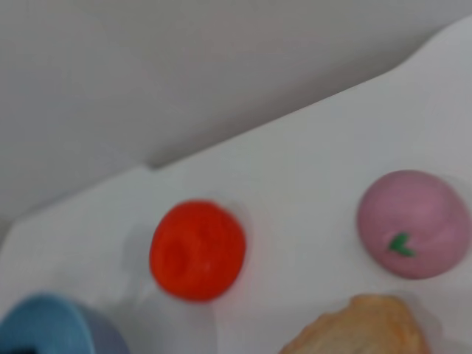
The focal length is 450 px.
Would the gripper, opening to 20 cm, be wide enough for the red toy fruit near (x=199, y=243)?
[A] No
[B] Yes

B

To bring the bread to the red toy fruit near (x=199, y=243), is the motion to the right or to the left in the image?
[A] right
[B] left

B

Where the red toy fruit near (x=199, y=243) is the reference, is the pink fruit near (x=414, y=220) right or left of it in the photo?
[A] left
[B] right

B

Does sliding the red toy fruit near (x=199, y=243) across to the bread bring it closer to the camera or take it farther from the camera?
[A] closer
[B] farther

A

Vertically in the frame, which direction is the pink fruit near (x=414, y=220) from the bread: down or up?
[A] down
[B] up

B

